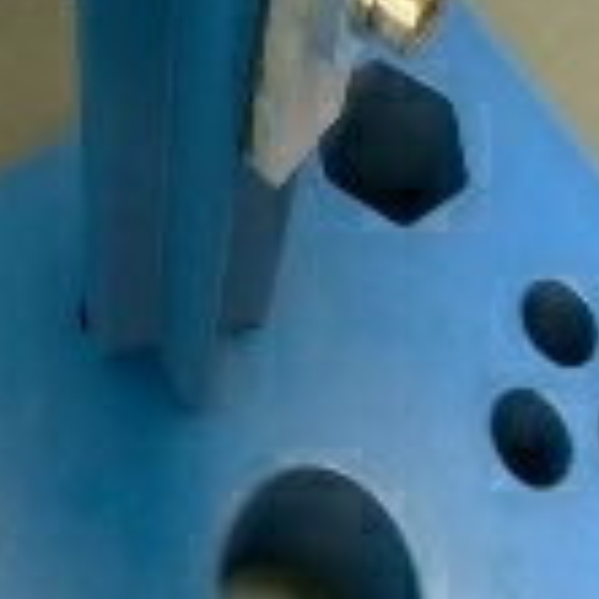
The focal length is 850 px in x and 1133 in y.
Prompt: please estimate depth for the spot at x=407, y=504
Report lengths in meters. Digits only.
Response: 0.196

Prompt: please estimate depth for the spot at x=35, y=196
Report lengths in meters. Digits only.
Response: 0.207

Prompt: please estimate depth for the spot at x=499, y=402
Report lengths in meters. Digits only.
Response: 0.213

Prompt: please estimate depth for the spot at x=186, y=299
Report lengths in meters. Digits only.
Response: 0.167

Prompt: please estimate depth for the spot at x=310, y=466
Report lengths in meters. Digits only.
Response: 0.194

Prompt: please estimate depth for the spot at x=153, y=62
Report lengths in meters. Digits only.
Response: 0.134

Prompt: Estimate the camera's range to the spot at x=558, y=375. Report lengths in meters. Digits only.
Response: 0.217

